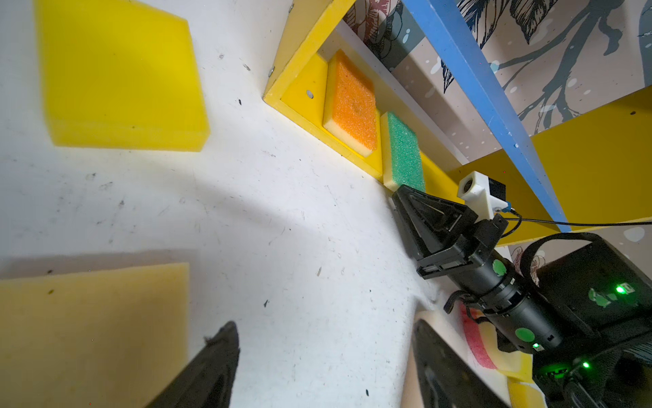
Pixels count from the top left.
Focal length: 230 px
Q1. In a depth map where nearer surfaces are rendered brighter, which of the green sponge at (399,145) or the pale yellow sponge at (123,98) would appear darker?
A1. The green sponge.

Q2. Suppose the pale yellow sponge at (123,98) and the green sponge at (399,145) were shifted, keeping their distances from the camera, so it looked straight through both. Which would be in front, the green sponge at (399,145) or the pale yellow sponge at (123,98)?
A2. The pale yellow sponge.

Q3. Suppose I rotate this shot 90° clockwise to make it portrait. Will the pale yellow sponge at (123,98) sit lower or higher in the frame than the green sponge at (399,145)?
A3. Higher.

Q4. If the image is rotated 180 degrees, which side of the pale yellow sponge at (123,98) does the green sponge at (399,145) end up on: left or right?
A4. Left.

